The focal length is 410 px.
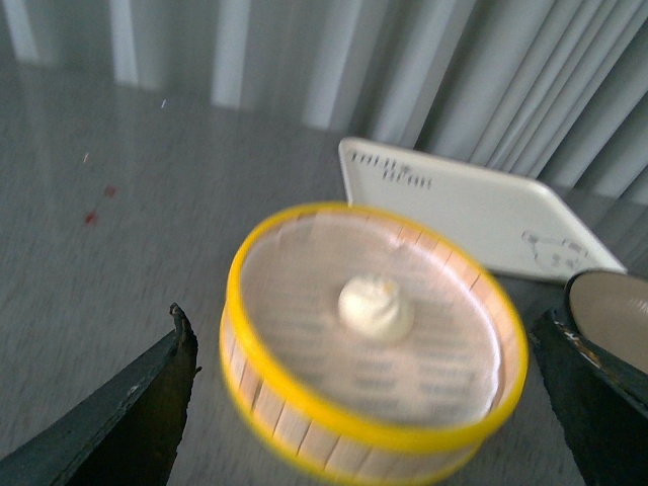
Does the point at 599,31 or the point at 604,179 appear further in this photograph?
the point at 604,179

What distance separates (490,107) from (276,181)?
1.251 ft

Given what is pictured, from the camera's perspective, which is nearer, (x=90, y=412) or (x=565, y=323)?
(x=90, y=412)

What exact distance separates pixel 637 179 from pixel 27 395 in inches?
38.98

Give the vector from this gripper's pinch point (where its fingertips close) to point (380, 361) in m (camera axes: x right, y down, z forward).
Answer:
(0.032, 0.060, 0.189)

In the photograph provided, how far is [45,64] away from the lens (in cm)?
60.2

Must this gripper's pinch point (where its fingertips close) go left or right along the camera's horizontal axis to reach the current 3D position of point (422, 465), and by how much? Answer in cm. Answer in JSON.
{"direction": "right", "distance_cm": 4.4}

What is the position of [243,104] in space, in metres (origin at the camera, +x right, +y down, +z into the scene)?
(-0.129, -0.232, 0.648)

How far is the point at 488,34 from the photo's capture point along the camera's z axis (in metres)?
0.596

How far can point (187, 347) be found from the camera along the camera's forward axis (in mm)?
91

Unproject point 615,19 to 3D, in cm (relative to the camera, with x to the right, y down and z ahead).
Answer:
(40.7, -32.0, 56.1)

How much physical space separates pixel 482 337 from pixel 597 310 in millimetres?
161

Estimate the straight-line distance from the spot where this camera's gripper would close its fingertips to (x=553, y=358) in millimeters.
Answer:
44

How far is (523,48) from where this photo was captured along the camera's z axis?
57.6cm

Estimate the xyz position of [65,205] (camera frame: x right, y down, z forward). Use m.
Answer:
(-0.240, -0.041, 0.372)

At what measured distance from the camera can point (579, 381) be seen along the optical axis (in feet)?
0.269

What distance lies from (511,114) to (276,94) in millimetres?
383

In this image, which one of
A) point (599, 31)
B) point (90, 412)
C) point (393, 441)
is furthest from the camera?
point (599, 31)

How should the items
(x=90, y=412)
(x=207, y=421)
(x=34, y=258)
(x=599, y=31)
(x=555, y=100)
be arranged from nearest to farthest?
(x=90, y=412) → (x=207, y=421) → (x=34, y=258) → (x=599, y=31) → (x=555, y=100)

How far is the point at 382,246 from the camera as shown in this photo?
37.9 cm

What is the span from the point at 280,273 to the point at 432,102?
0.457 meters

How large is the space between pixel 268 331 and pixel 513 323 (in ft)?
0.609

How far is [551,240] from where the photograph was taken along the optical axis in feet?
1.937

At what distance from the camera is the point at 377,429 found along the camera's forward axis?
0.670 feet

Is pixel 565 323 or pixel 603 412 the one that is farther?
pixel 565 323

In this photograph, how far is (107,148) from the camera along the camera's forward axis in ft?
1.526

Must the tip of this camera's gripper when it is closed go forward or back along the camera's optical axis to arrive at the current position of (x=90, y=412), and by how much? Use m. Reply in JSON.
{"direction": "back", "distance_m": 0.034}
